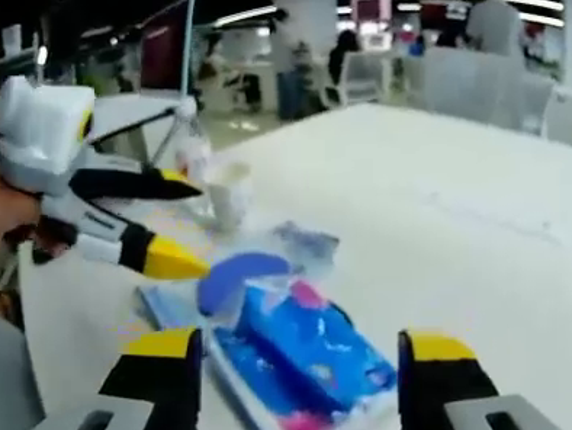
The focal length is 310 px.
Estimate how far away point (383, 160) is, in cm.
61.7
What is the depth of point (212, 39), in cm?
452.6
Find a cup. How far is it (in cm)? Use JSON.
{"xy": [230, 188], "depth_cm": 37.7}
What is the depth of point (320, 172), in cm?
58.5
